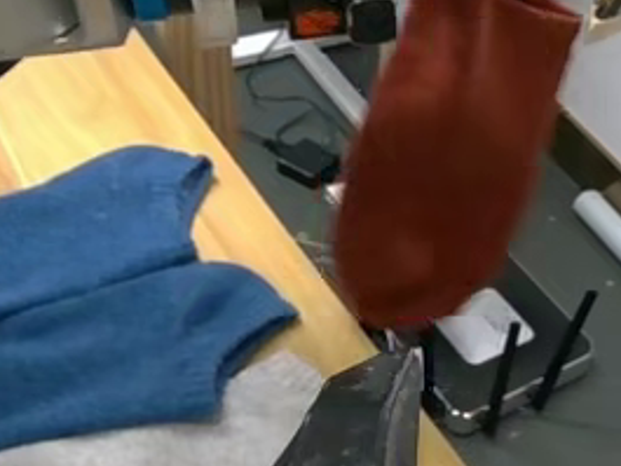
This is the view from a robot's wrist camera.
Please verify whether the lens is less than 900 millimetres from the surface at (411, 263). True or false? true
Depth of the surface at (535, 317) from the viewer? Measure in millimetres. 1229
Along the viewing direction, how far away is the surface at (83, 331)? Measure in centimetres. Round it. 42
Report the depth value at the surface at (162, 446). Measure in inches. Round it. 15
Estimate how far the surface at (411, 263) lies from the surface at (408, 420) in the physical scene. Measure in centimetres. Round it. 31
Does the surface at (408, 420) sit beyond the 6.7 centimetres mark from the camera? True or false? true
